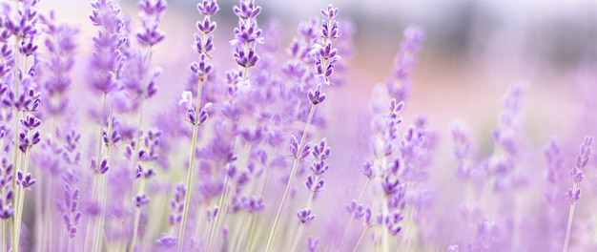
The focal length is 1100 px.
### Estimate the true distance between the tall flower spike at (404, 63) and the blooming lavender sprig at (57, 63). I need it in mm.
304 millimetres

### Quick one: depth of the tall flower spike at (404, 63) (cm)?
78.3 centimetres

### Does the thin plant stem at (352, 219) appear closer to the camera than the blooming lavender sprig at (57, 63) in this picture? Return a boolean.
false

